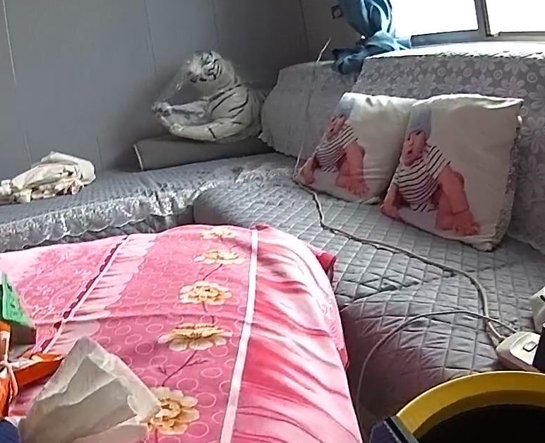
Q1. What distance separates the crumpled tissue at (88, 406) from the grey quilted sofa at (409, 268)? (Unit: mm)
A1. 690 mm.

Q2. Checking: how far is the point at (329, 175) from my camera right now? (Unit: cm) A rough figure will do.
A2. 138 cm.

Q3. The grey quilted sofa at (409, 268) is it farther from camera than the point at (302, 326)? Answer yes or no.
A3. Yes.

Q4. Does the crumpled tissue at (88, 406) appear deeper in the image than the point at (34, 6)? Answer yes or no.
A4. No.

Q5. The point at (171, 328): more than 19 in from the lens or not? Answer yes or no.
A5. No.

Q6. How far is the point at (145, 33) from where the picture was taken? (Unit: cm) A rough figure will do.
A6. 229 cm.

